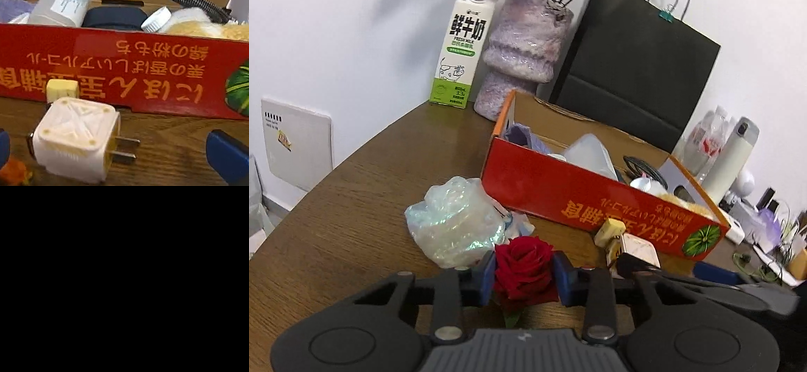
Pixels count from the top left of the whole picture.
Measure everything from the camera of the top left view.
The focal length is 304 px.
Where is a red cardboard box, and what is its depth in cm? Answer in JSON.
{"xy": [108, 70], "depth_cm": 20.7}
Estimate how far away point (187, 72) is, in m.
0.20
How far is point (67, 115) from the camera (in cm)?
17.9
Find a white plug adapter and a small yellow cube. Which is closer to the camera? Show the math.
White plug adapter: at (78, 141), depth ≈ 16.3 cm
Small yellow cube: at (62, 89), depth ≈ 20.4 cm
Comparison: 16.3 < 20.4
Answer: white plug adapter
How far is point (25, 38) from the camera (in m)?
0.20
